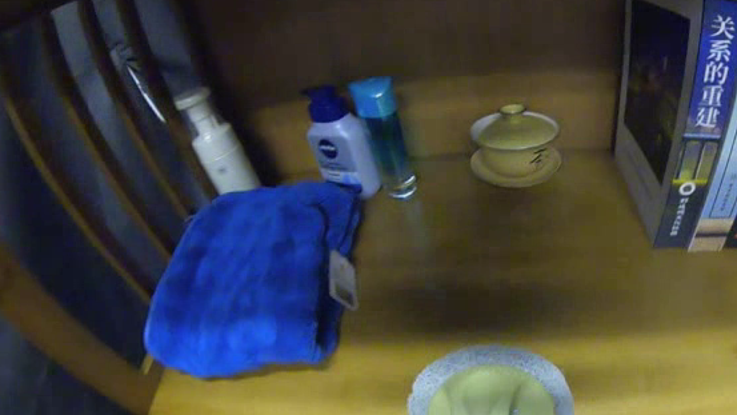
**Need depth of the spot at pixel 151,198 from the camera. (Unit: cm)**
38.5 centimeters

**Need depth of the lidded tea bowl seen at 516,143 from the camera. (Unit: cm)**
38.7 centimeters

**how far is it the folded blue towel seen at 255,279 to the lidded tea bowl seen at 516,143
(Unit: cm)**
26.5 centimeters

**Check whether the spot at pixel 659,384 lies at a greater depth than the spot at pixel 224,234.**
no

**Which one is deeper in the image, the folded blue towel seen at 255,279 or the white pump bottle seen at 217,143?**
the white pump bottle

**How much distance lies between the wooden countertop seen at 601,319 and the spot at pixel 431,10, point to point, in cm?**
36.9 centimeters

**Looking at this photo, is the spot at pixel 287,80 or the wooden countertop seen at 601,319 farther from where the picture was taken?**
the spot at pixel 287,80

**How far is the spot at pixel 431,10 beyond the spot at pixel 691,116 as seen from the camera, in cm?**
17.1 centimeters

